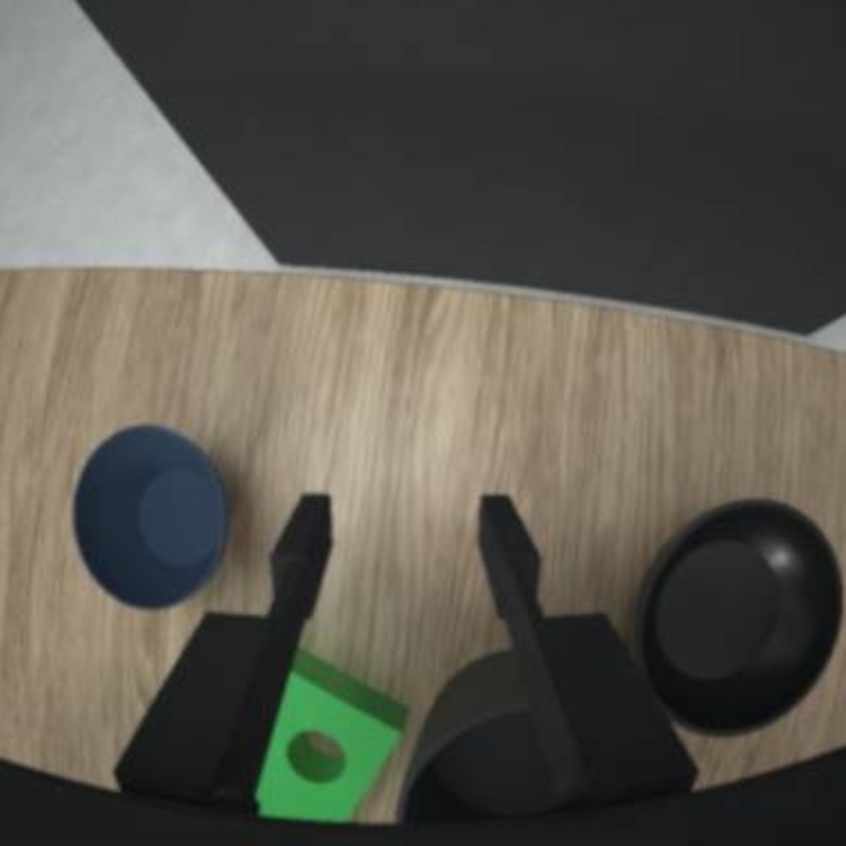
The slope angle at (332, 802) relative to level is 0°.
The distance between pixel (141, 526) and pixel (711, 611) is 0.280 m.
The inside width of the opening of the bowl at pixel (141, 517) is 0.080 m.
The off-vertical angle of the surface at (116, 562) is 25°.
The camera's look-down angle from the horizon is 81°.
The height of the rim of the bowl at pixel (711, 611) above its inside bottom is 0.029 m.
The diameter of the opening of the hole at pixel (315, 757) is 0.027 m.
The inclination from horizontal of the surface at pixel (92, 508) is 72°.
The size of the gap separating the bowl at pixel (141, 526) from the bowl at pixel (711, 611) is 0.170 m.
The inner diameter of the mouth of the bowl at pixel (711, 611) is 0.100 m.
